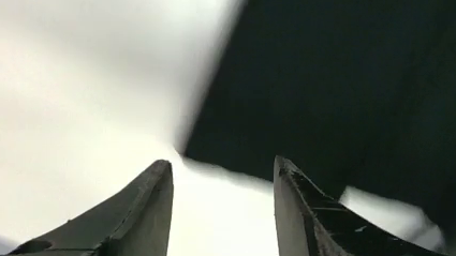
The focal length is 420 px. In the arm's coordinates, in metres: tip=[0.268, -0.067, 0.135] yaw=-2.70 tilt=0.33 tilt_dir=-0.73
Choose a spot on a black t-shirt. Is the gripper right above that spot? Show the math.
Black t-shirt: pixel (385, 19)
Spot straight below the gripper: (249, 45)
Gap right in the image ≈ 0.074 m
Gap up in the image ≈ 0.017 m
Image right, in the arm's axes = (cos(yaw), sin(yaw)) = (cos(-2.70), sin(-2.70)) = (-0.904, -0.427)
Image up, in the arm's axes = (-sin(yaw), cos(yaw)) = (0.427, -0.904)
Move = gap right × image right + gap up × image up = 0.074 × (-0.904, -0.427) + 0.017 × (0.427, -0.904) = (-0.060, -0.047) m
Goal = tip + move = (0.268, -0.067) + (-0.060, -0.047) = (0.208, -0.114) m
Distance to move = √((-0.060)² + (-0.047)²) = 0.076 m
Lined up (within 0.02 m)? 0.076 ≥ 0.02, so no
